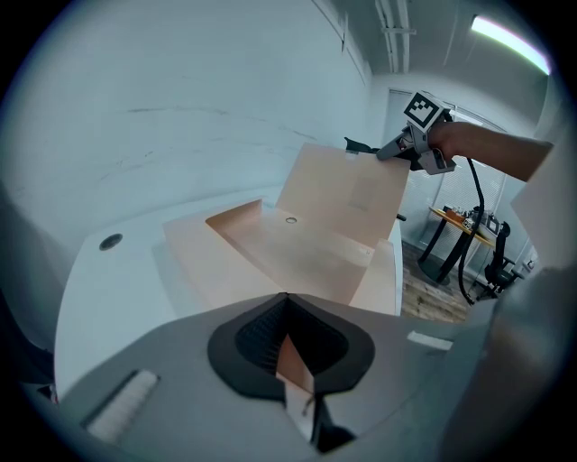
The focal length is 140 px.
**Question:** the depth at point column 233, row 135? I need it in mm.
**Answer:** 437 mm

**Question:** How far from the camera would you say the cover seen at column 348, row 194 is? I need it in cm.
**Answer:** 32.1 cm

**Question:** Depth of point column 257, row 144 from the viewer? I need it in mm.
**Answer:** 536 mm

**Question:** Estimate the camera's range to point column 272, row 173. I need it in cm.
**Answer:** 68.0 cm

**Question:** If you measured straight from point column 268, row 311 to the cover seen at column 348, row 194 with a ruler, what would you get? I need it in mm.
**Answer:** 324 mm

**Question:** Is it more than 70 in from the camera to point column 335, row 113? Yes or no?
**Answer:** no

